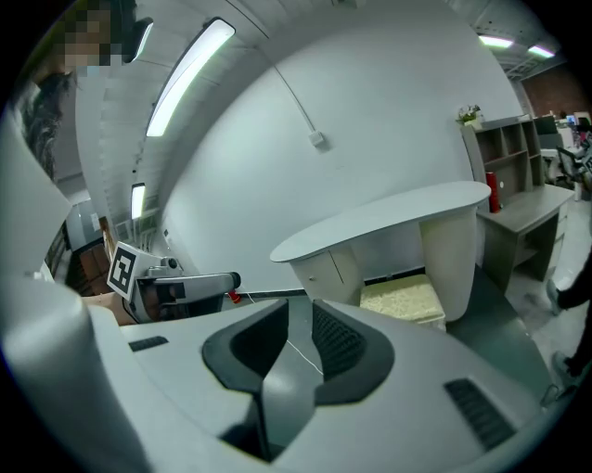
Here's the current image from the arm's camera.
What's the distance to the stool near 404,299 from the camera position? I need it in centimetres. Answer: Approximately 48.1 cm
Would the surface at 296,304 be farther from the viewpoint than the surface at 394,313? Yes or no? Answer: Yes
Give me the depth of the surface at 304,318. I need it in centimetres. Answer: Approximately 129.2 cm
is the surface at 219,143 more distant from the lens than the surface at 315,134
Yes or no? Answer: Yes
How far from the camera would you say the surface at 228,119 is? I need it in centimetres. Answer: Approximately 109.1 cm
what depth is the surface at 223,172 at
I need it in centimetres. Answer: Approximately 135.7 cm
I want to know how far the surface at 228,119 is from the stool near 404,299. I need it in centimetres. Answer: Approximately 195.2 cm
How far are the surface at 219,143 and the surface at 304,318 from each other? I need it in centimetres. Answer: Approximately 204.5 cm
